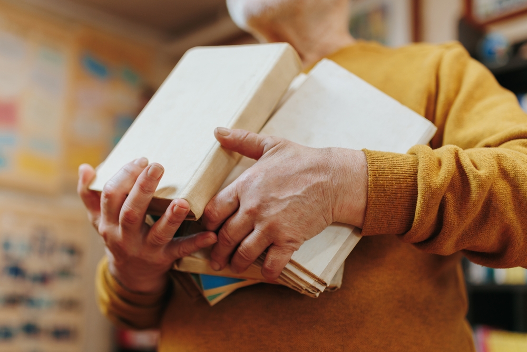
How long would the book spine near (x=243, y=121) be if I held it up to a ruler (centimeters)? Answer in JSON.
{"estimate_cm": 20.1}
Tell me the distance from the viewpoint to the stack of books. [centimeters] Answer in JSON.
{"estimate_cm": 65.6}
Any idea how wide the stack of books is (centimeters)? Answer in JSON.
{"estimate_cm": 33.5}
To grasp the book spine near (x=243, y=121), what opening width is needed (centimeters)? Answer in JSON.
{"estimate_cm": 3.4}
